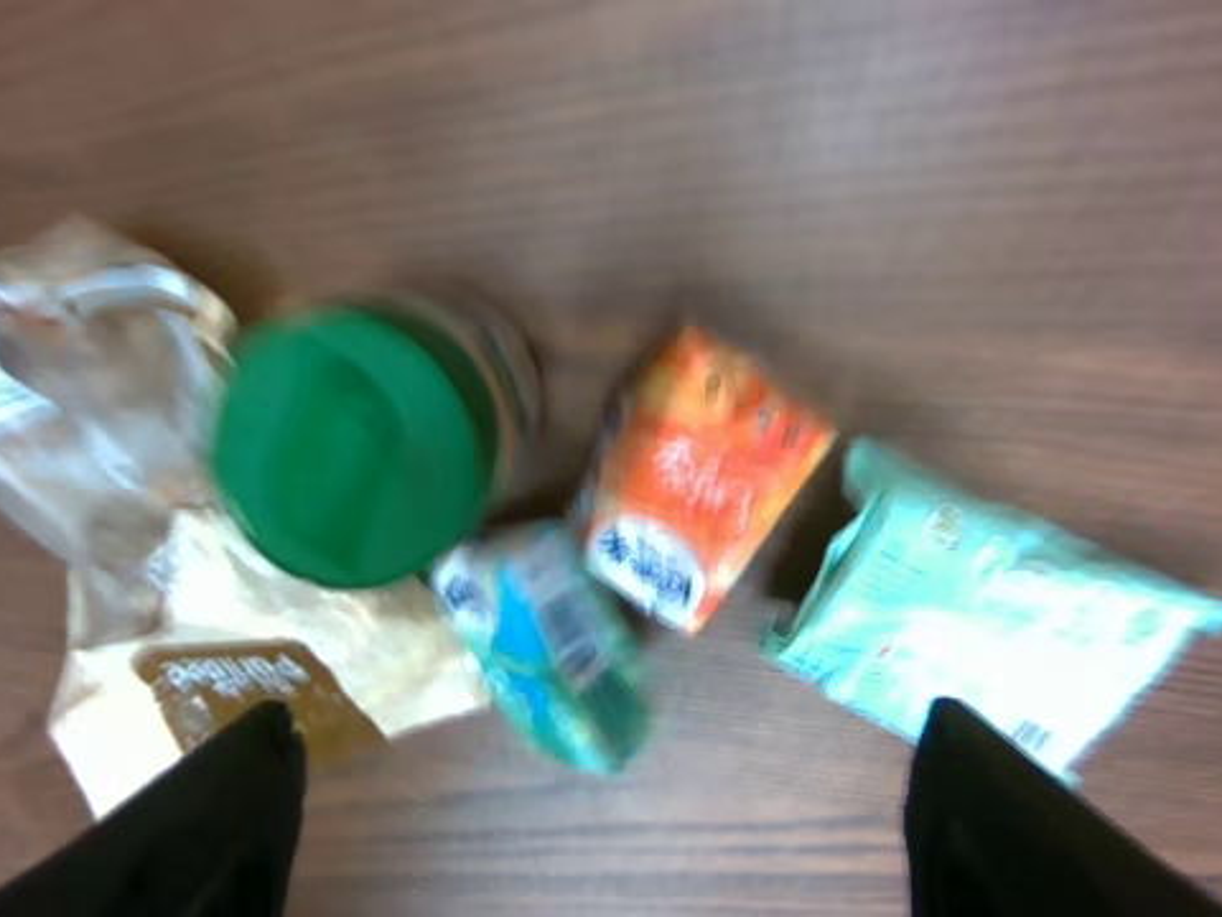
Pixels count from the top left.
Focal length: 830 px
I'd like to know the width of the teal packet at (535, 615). Roughly 47 mm.
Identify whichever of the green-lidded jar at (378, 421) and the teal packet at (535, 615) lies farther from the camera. The teal packet sits farther back.
